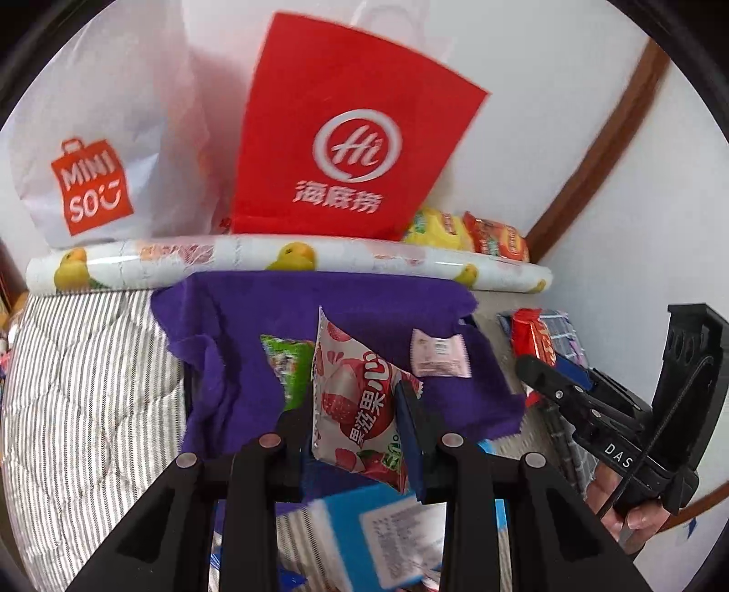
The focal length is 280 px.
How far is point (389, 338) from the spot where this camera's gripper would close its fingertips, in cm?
18.3

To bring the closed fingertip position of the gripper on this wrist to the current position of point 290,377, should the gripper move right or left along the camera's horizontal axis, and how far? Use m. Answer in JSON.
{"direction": "left", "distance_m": 0.052}

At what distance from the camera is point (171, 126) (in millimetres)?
148

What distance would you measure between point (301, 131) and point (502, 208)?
0.50m

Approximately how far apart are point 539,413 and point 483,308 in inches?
7.59

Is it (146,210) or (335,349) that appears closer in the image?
(335,349)

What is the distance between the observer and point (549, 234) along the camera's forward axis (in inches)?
22.89

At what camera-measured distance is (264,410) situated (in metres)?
0.22

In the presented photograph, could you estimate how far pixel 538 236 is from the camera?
600 millimetres

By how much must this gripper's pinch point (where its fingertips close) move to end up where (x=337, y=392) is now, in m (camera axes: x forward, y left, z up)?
(-0.027, 0.008, 0.006)

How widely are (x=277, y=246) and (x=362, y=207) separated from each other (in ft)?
0.36

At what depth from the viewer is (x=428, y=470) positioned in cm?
7.2

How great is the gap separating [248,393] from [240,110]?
331 mm

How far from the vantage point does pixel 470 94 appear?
20.0cm

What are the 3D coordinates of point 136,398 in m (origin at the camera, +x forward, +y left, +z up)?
(0.177, 0.193, -0.071)

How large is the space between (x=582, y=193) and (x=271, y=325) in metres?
0.73

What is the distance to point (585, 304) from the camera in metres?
0.52

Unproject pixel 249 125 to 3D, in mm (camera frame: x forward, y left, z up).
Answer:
(190, 96, 168)

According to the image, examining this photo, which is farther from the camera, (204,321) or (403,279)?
(403,279)

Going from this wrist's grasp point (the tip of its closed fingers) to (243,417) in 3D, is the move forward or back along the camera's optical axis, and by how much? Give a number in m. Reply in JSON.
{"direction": "forward", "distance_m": 0.075}

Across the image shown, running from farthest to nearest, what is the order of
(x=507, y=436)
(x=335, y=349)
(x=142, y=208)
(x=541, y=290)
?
(x=541, y=290) → (x=507, y=436) → (x=142, y=208) → (x=335, y=349)

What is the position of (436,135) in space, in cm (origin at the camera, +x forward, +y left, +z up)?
(24.0, -8.0, 18.9)

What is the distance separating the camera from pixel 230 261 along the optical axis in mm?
240

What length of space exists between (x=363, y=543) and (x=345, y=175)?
1.042 feet

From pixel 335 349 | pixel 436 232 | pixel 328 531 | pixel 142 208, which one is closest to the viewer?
pixel 335 349

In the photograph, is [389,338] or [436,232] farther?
[436,232]

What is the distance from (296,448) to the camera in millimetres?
78
